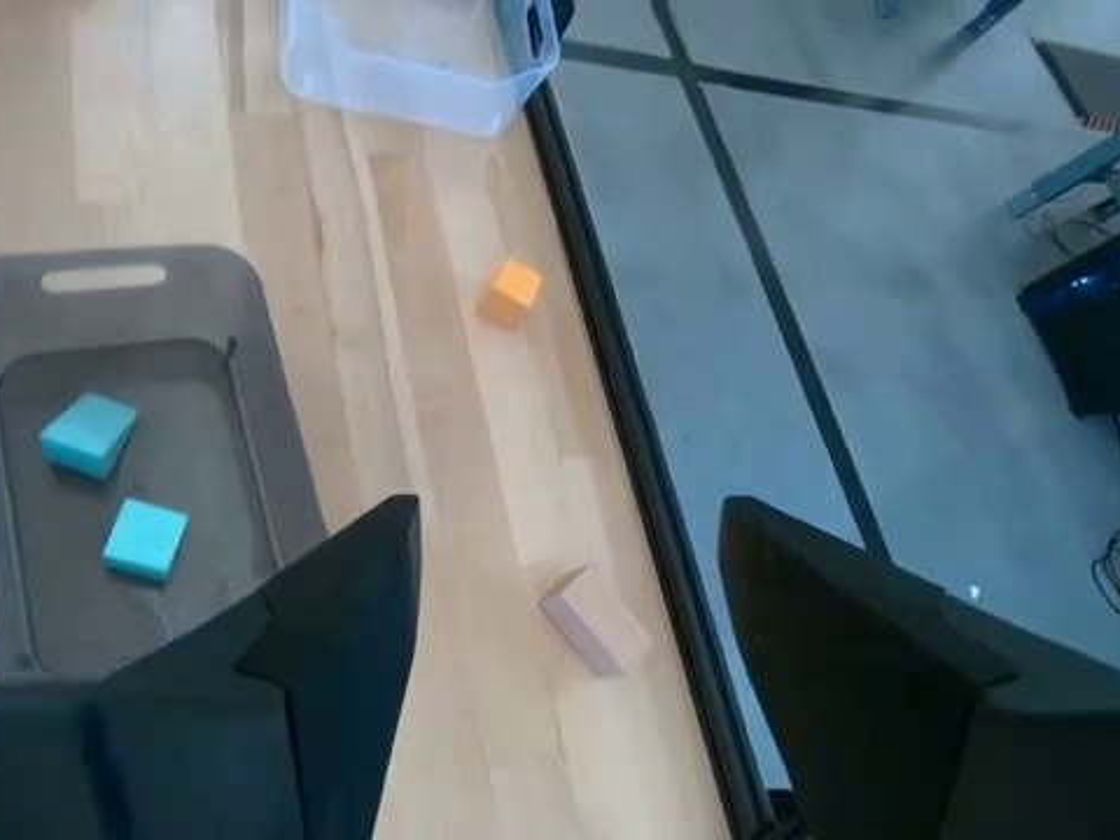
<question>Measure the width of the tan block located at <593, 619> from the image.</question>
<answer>4 cm</answer>
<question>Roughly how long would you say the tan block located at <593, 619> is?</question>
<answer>7 cm</answer>
